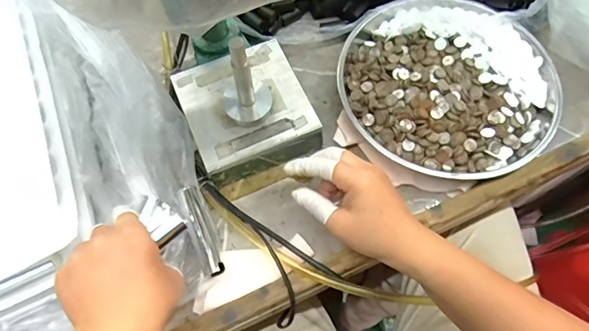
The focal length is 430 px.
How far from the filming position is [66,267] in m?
0.304

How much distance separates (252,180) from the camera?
17.93 inches

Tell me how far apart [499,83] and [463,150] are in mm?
91

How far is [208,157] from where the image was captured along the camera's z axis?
0.415 metres

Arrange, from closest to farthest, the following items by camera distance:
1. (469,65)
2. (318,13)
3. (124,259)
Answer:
1. (124,259)
2. (469,65)
3. (318,13)

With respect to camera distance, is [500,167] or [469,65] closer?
[500,167]

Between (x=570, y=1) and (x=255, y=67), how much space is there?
338 mm

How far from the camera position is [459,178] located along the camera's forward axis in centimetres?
40.8

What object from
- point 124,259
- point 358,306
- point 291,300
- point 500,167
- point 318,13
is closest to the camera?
point 124,259

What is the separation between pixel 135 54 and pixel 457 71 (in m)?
0.342

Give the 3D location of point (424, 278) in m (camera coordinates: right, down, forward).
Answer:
(0.107, 0.093, 0.352)

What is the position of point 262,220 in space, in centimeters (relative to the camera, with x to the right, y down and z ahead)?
(-3.2, 5.6, 43.6)

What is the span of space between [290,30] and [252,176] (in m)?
0.197

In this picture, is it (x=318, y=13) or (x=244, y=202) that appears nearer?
(x=244, y=202)

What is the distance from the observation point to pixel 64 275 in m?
0.301

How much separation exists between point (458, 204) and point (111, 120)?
341 millimetres

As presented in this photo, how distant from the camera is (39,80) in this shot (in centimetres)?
40.9

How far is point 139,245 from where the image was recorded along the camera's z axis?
31.7 centimetres

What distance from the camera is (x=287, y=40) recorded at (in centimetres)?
51.2

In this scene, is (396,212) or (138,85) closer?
(396,212)

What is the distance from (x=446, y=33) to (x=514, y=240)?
0.879 feet

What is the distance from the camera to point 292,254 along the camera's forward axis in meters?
0.392

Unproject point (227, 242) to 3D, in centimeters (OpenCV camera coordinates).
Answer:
(-6.7, 7.7, 42.7)
